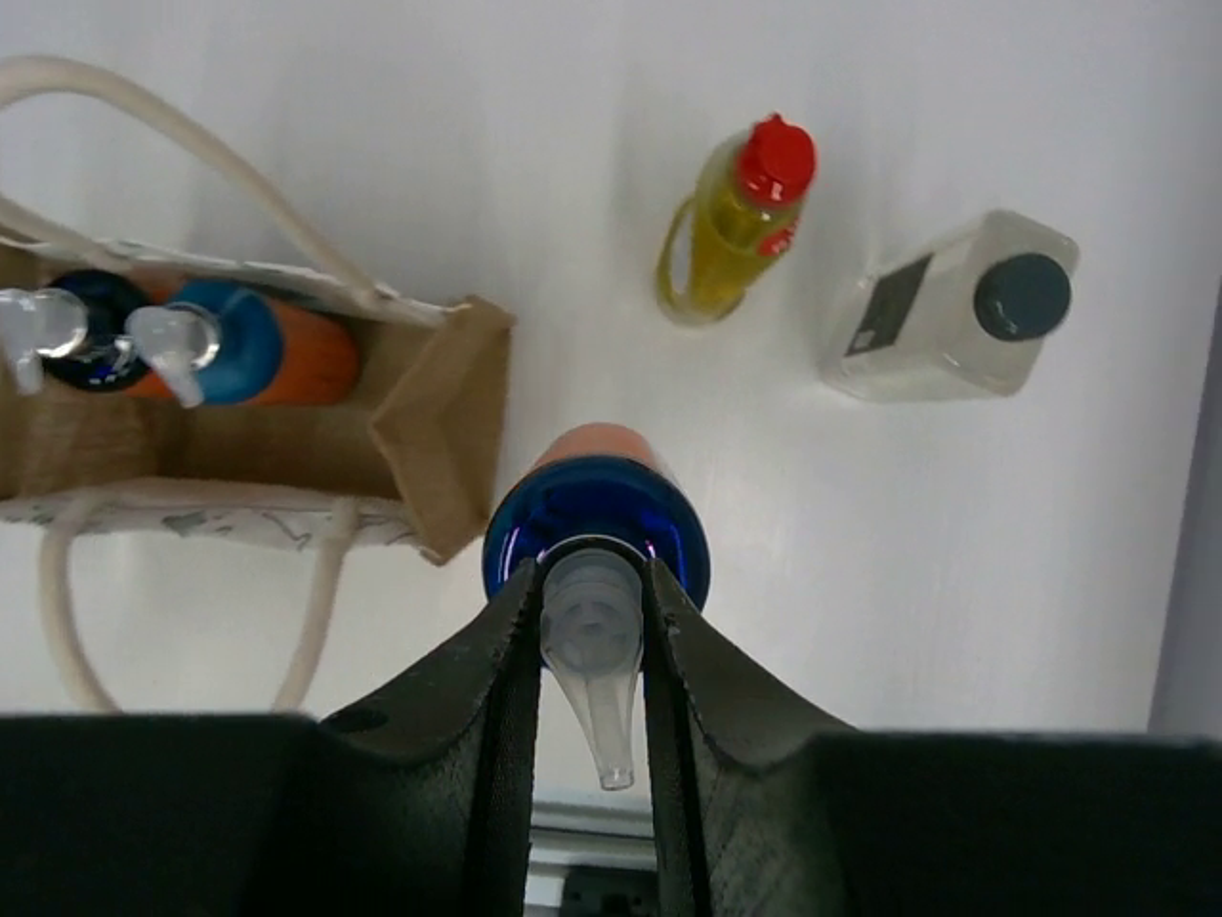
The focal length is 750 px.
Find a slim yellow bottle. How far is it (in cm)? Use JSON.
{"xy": [732, 226], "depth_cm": 31.1}
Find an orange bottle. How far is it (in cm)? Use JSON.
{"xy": [592, 501], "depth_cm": 17.4}
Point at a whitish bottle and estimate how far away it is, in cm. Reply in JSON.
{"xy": [951, 310], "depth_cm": 32.2}
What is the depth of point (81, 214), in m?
0.458
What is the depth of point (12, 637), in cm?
47.2
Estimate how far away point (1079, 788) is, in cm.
3.3
